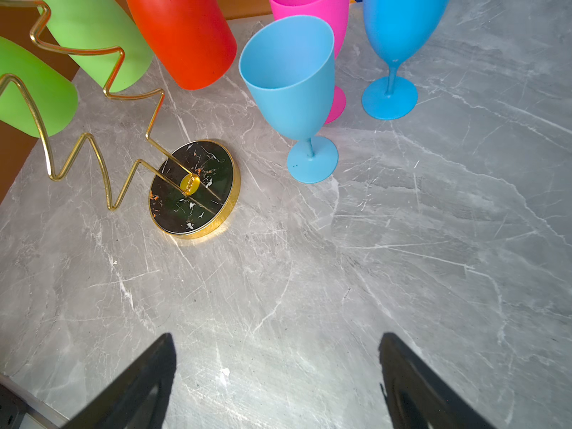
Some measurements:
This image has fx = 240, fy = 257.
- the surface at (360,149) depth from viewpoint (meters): 0.343
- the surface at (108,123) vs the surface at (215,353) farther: surface at (108,123)
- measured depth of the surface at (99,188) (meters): 0.452
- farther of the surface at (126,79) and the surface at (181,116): surface at (181,116)
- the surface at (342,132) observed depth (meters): 0.358
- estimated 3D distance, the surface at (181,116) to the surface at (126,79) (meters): 0.182
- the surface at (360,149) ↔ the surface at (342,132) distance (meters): 0.038
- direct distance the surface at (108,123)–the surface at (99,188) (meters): 0.154
